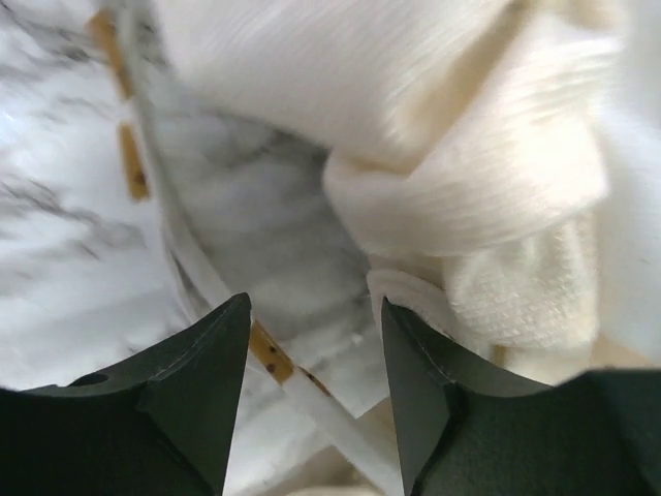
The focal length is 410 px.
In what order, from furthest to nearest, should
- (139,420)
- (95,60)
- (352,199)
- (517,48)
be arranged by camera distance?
(95,60) → (352,199) → (517,48) → (139,420)

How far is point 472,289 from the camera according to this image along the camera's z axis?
122 mm

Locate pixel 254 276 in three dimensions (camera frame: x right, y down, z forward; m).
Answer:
(-0.041, 0.012, 0.209)

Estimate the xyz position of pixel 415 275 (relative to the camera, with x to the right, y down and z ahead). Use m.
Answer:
(0.028, 0.008, 0.137)

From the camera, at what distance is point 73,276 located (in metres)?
0.17

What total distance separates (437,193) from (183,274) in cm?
13.1

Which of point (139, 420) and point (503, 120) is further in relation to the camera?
point (503, 120)

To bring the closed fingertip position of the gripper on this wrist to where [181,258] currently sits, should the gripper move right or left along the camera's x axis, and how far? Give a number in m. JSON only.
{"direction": "left", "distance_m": 0.065}

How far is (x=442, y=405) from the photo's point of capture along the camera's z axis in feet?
0.22

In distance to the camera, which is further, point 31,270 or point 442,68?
point 31,270

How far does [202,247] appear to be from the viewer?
0.19m

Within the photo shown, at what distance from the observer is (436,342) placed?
97mm

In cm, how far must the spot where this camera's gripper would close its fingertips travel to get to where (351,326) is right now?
10.0

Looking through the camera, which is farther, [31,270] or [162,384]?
[31,270]

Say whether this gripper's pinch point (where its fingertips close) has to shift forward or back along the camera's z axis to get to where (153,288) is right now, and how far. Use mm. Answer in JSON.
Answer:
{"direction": "forward", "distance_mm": 36}

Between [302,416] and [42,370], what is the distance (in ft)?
0.44

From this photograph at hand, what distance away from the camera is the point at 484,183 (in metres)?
0.11

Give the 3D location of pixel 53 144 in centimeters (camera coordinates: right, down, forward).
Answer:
(-11.1, -4.3, 15.8)

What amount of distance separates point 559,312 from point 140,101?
180 millimetres

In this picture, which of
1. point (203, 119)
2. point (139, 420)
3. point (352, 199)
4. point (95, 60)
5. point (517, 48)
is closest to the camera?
point (139, 420)

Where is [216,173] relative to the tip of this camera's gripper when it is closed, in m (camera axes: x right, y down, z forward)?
(-0.049, -0.057, 0.041)

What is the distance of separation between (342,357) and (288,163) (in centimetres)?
11.9

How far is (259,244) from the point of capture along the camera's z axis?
20.7 cm

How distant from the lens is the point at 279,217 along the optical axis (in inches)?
8.26

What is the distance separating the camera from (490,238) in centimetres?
11.1

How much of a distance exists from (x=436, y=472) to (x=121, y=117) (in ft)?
0.57

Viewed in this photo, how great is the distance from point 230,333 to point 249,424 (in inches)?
4.95
